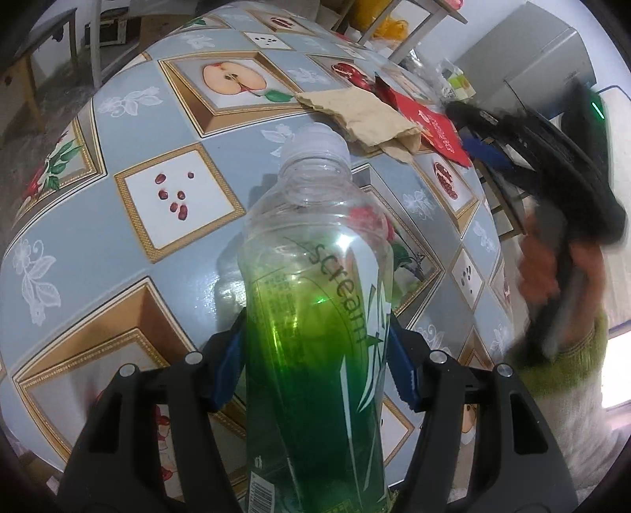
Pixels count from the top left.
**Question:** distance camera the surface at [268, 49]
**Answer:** ~234 mm

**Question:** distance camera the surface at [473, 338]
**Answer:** ~213 mm

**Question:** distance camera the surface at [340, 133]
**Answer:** ~219 mm

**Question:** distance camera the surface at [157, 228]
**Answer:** ~115 mm

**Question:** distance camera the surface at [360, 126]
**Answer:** ~201 mm

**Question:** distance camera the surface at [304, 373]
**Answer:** ~80 mm

